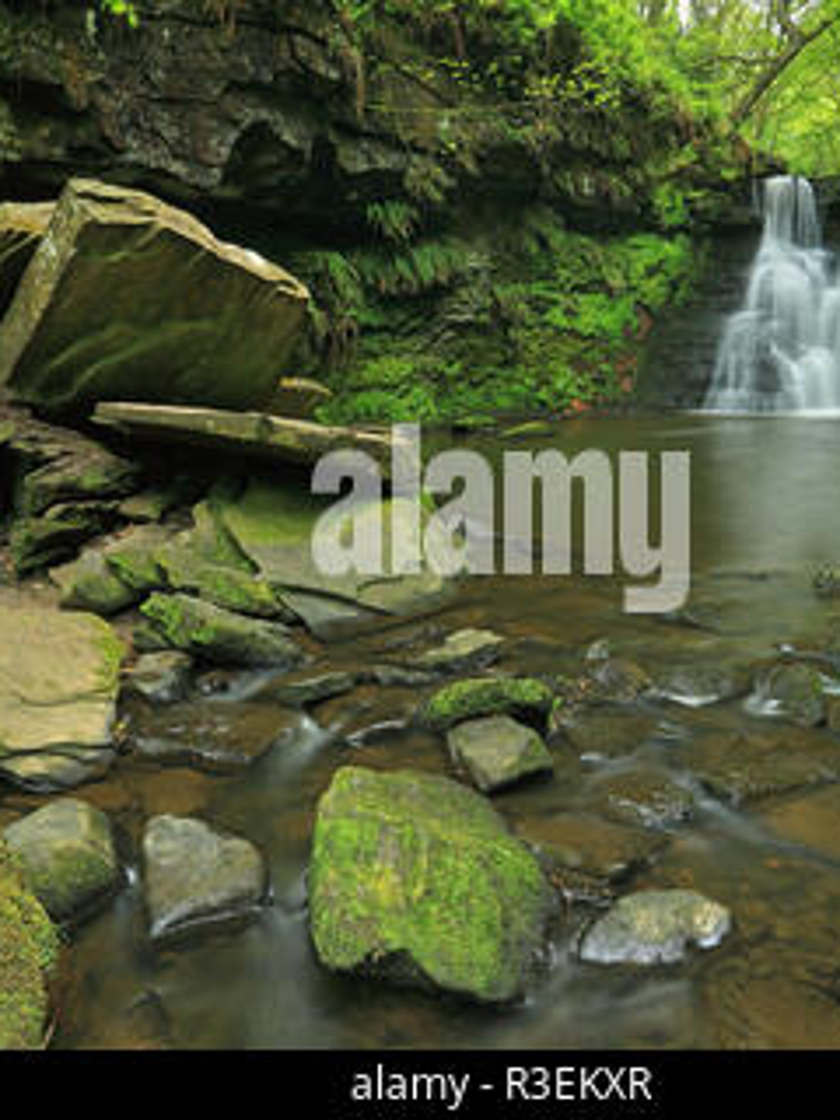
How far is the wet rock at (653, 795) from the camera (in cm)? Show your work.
Edges: (598, 789), (696, 808)
Physical span ~ 32.0 cm
Span in the image = sqrt((696 - 598)**2 + (808 - 789)**2) = 100 px
Focal length ~ 750 px
Depth = focal length * physical span / span in the image = 750 * 32.0 / 100 = 240.0 cm
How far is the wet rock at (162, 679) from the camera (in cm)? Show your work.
Edges: (123, 676), (191, 676)
Physical span ~ 28.3 cm
Span in the image = 191 - 123 = 68 px
Depth = focal length * physical span / span in the image = 750 * 28.3 / 68 = 312.1 cm
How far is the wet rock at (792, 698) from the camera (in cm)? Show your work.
Edges: (748, 698), (826, 699)
Physical span ~ 31.3 cm
Span in the image = sqrt((826 - 748)**2 + (699 - 698)**2) = 78 px
Depth = focal length * physical span / span in the image = 750 * 31.3 / 78 = 301.0 cm
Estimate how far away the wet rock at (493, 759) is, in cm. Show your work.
Edges: (453, 768), (540, 733)
Physical span ~ 31.9 cm
Span in the image = sqrt((540 - 453)**2 + (768 - 733)**2) = 94 px
Depth = focal length * physical span / span in the image = 750 * 31.9 / 94 = 254.5 cm
